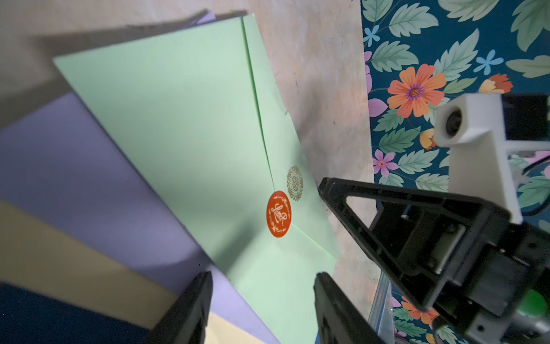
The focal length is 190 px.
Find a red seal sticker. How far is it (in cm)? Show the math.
Pixel: (278, 214)
Edges: (279, 191), (279, 237)
Size in pixels = 237 - 191 = 46 px
Actual size: about 3.4 cm
Distance = focal length * actual size / size in pixels = 190 * 3.4 / 46 = 14.0 cm
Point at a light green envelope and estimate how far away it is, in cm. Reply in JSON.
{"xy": [178, 134], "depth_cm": 9.0}
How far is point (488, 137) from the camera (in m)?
0.113
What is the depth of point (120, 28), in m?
0.076
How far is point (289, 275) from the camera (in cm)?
15.8
